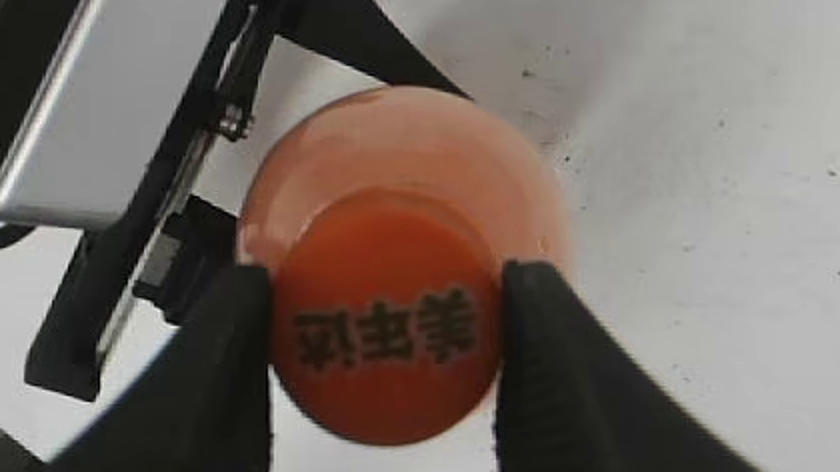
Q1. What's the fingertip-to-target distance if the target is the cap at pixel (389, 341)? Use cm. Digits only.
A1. 0.5

